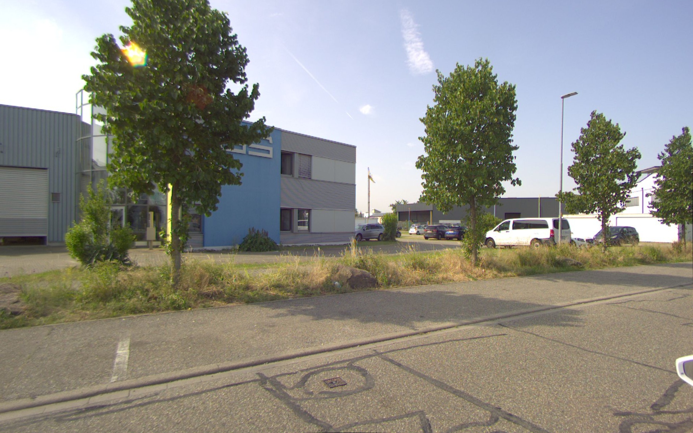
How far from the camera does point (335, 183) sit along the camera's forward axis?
2464cm

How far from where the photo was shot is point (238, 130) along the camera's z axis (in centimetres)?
684

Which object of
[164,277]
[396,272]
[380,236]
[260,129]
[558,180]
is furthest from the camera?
[380,236]

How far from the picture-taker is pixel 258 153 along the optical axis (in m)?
20.2

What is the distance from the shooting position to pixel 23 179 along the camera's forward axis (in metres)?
21.1

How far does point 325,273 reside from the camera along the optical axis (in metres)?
8.06

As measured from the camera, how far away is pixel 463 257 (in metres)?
11.0

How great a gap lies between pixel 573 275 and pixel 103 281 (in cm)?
1136

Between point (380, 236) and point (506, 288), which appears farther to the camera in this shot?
point (380, 236)

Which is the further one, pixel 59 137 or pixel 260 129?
pixel 59 137

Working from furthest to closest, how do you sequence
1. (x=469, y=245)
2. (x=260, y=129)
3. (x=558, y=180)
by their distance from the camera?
1. (x=558, y=180)
2. (x=469, y=245)
3. (x=260, y=129)

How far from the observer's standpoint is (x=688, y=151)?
18.3 meters

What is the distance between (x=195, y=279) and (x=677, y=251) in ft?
70.2

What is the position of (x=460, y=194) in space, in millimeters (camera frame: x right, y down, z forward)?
(3239, -692, 10362)

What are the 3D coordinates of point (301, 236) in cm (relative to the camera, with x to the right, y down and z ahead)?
(-300, 104, 2262)

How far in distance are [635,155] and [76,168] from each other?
29.6 m

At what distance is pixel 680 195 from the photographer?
18569mm

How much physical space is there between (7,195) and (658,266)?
106 feet

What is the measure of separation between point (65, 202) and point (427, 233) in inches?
1212

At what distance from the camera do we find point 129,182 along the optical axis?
6606mm

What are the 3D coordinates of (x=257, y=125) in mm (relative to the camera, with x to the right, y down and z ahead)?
(-1811, -1783, 7063)

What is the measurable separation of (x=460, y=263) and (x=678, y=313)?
505 cm

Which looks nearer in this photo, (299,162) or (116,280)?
(116,280)
